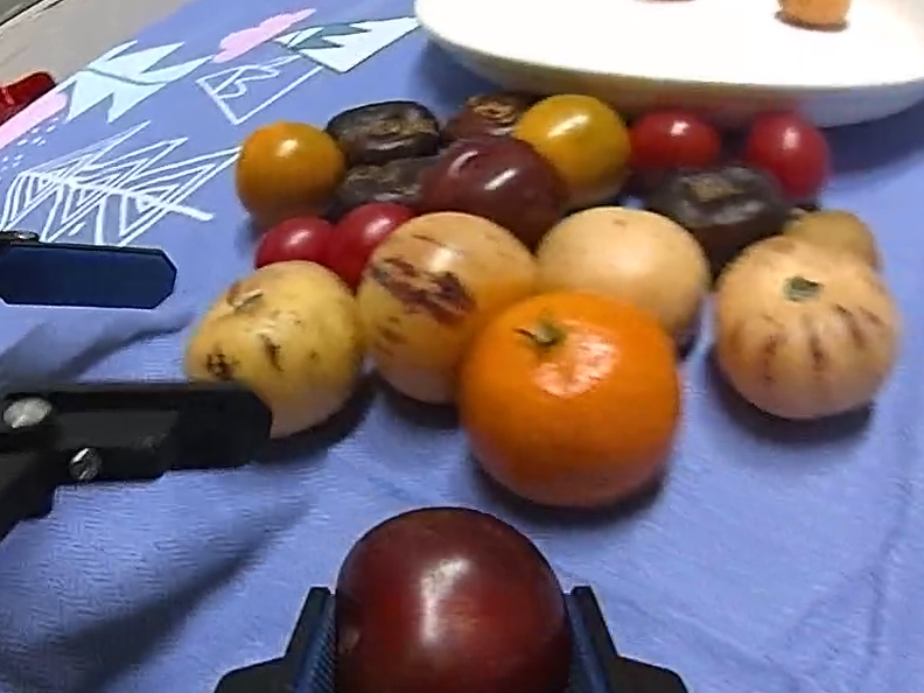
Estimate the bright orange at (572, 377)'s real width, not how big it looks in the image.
Probably around 1.7 in.
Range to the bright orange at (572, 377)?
Maybe 5.1 in.
